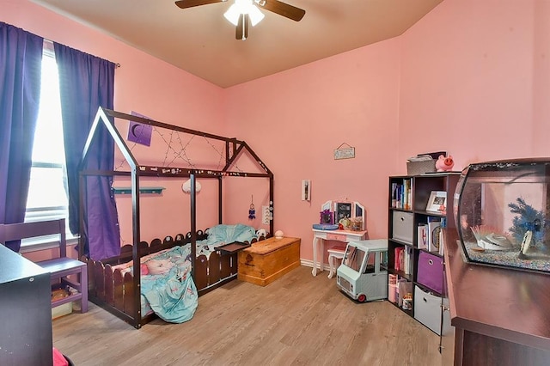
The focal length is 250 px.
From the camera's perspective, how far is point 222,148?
4273 millimetres

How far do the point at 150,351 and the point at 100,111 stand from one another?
206 cm

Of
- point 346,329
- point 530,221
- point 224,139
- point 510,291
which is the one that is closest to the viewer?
point 510,291

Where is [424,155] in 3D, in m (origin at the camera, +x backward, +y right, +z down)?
(-2.28, 1.34, -0.25)

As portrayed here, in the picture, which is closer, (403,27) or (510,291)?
(510,291)

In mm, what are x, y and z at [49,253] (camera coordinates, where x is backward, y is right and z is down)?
(-2420, -2152, 676)

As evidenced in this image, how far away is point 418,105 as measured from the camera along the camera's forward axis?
8.59 feet

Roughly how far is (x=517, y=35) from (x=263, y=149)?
292cm

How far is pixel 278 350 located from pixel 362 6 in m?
2.99

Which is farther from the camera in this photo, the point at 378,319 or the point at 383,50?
the point at 383,50

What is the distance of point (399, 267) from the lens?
249 centimetres

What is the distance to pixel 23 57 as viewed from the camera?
2184 mm

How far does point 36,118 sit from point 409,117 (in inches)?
143

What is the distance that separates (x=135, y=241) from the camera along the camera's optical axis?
6.68 feet

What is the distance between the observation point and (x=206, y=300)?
2.55m

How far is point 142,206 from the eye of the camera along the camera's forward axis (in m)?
3.17

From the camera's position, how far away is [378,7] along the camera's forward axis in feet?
7.75

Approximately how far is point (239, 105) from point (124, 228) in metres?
2.49

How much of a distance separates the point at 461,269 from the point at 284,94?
329cm

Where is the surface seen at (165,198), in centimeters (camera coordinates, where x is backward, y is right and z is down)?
(-346, -150, 21)

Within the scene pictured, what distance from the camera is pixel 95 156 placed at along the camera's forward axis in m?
2.67

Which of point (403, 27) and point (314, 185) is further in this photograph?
point (314, 185)

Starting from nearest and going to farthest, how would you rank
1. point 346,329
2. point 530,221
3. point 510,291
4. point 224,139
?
point 510,291 < point 530,221 < point 346,329 < point 224,139
